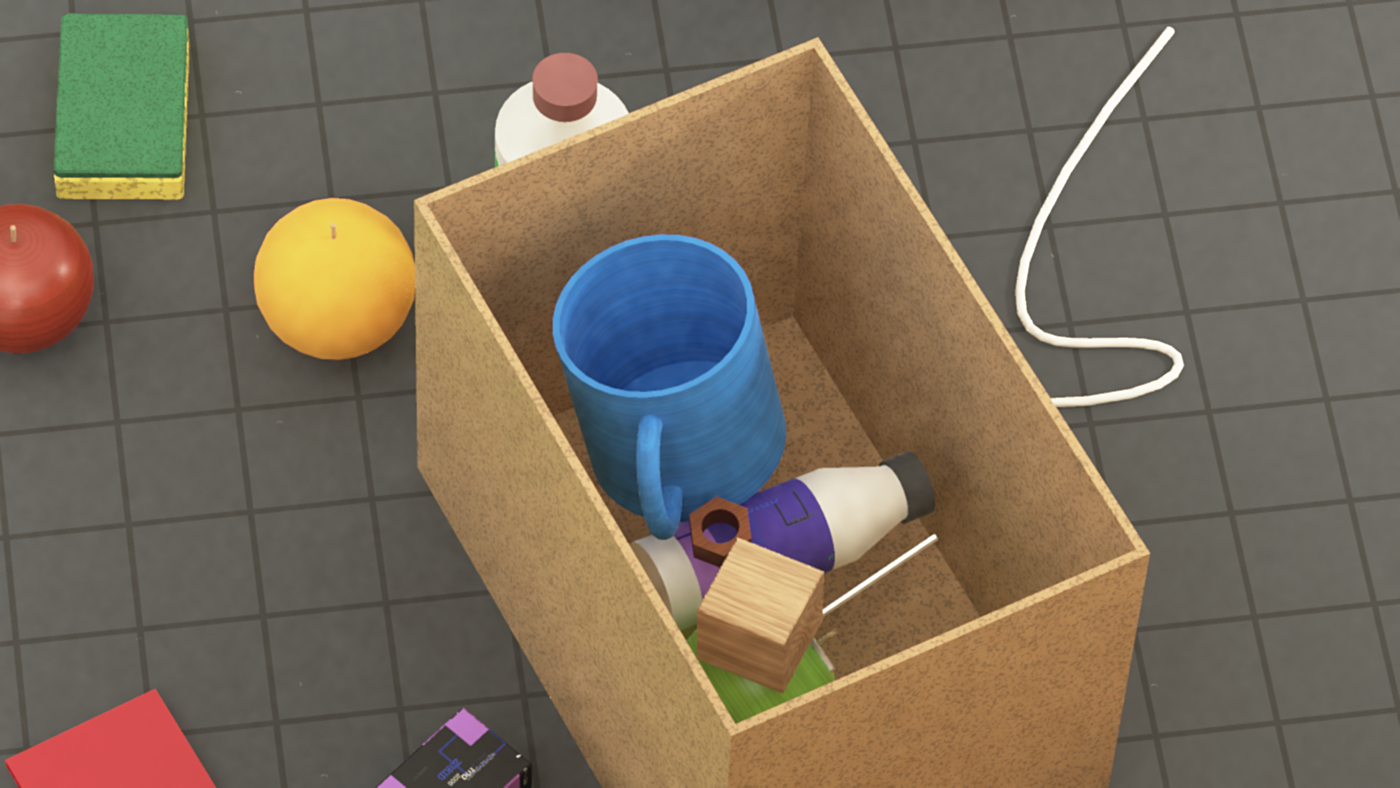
The picture puts the point at (718, 479) at a depth of 9.0 feet.
The camera sees the sponge located at (121, 106) at a depth of 9.8 feet.
The bottle located at (796, 526) sits 9.1 feet from the camera.
As the crow flies, the nut located at (713, 516) to the point at (527, 589) is 0.3 feet.
